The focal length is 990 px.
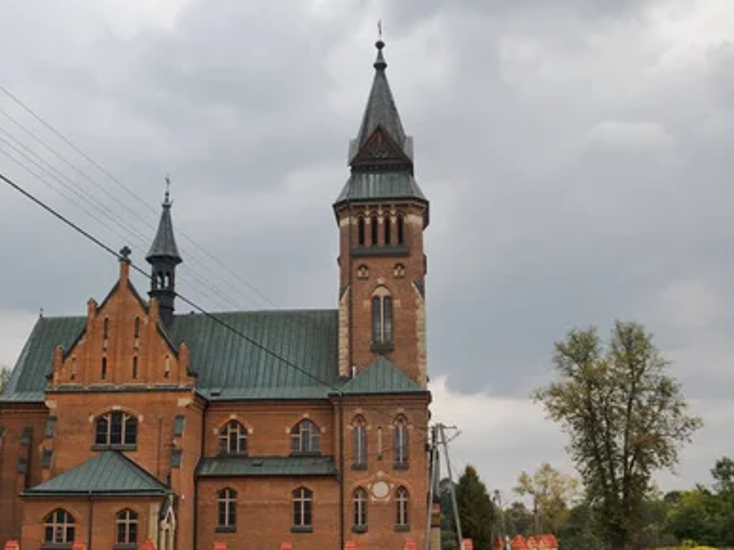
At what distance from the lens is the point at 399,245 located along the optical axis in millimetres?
54597

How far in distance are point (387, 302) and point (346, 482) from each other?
33.2 feet

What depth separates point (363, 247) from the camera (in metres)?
54.8

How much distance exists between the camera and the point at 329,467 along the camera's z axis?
167 feet

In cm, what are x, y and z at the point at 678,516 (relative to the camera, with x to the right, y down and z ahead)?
(2324, 1807, 7380)

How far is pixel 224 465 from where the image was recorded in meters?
51.7

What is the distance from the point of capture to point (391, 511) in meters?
49.3

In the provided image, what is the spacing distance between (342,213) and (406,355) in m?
8.95

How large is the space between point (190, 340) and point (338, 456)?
458 inches

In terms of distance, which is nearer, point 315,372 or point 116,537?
point 116,537

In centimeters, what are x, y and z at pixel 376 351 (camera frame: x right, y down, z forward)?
(51, 414, 5334)

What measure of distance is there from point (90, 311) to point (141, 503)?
10.7m

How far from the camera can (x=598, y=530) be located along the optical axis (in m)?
59.1

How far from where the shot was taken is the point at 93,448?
1966 inches

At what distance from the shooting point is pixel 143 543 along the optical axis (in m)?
45.4

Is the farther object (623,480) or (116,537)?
(623,480)

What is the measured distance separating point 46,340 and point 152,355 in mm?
10329

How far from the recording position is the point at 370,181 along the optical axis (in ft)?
183

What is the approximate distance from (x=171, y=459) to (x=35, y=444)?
364 inches

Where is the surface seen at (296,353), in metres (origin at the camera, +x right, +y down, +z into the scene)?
(-3.94, 4.43, 55.65)
